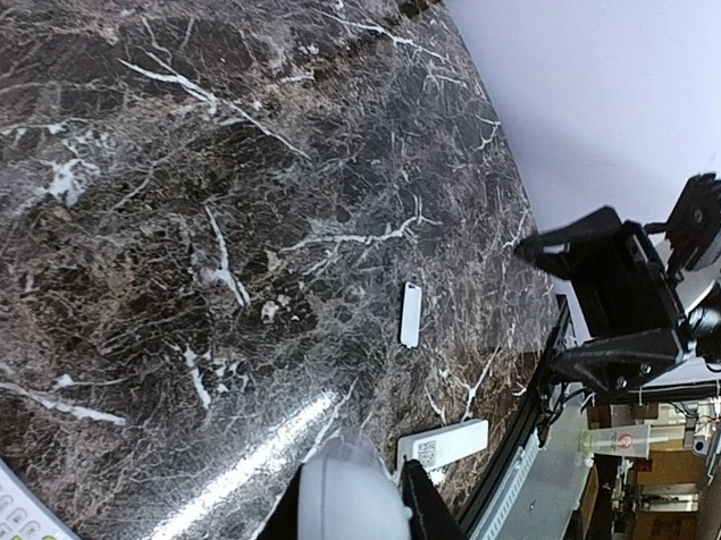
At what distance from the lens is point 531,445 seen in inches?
22.04

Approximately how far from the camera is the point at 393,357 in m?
0.35

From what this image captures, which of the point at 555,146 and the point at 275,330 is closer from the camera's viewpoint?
the point at 275,330

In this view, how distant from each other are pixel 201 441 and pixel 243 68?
277mm

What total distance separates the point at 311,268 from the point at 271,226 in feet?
0.15

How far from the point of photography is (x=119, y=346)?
0.19m

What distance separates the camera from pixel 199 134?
24.3 centimetres

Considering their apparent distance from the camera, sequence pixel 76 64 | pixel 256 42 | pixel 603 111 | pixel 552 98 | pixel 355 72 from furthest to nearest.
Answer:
pixel 552 98 → pixel 603 111 → pixel 355 72 → pixel 256 42 → pixel 76 64

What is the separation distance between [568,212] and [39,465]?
2.852 feet

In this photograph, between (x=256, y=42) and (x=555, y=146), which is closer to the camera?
(x=256, y=42)

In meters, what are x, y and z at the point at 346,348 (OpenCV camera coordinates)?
(-0.011, 0.064, 0.311)

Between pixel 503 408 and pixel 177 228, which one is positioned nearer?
pixel 177 228

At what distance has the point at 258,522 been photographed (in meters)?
0.23

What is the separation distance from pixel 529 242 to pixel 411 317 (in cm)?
16.8

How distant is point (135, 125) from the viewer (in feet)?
0.69

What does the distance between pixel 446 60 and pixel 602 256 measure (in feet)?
1.49

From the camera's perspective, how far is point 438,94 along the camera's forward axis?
508mm

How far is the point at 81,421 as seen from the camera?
0.16m

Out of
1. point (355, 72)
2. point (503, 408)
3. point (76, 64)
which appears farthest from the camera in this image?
point (503, 408)

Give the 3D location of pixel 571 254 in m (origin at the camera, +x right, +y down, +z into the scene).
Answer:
(0.149, -0.011, 0.247)

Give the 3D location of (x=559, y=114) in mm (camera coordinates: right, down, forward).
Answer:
(393, -307, 659)

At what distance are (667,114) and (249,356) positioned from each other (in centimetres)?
78.0

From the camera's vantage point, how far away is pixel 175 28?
0.23 metres
